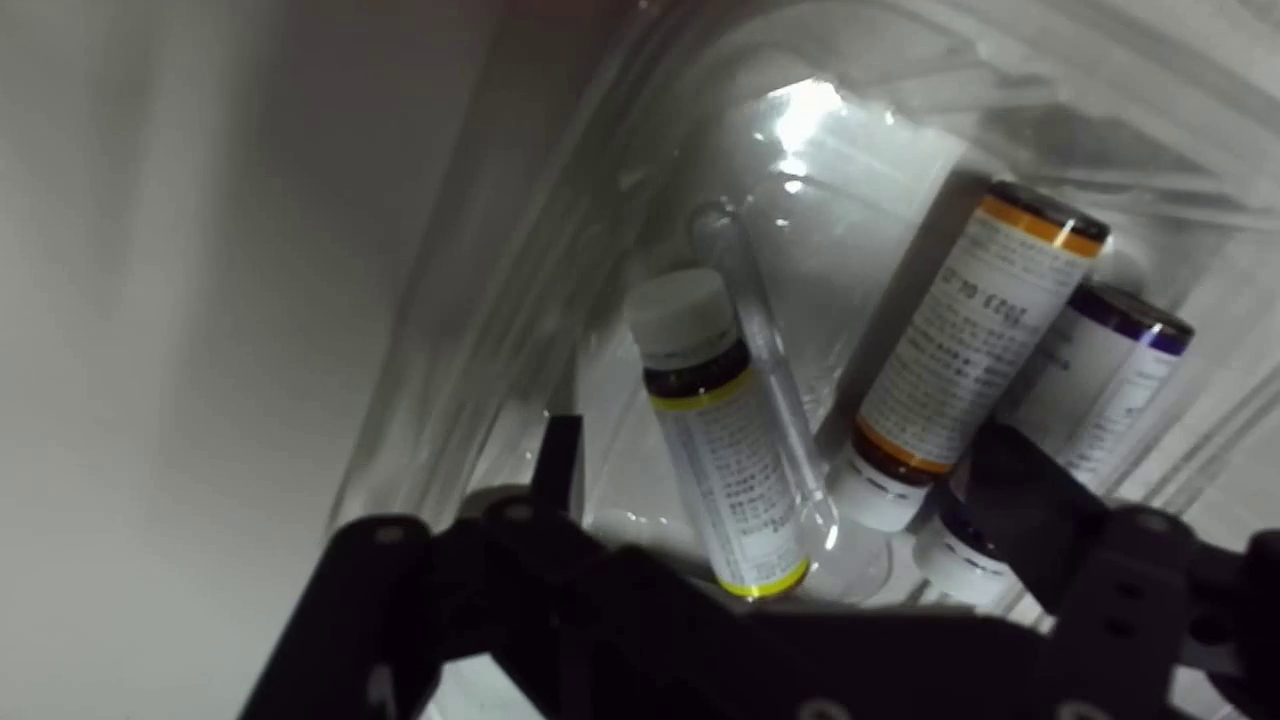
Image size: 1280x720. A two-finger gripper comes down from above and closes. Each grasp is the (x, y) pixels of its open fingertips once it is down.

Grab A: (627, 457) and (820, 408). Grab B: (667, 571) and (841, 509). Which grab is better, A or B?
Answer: A

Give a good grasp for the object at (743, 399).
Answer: [[628, 469], [824, 414]]

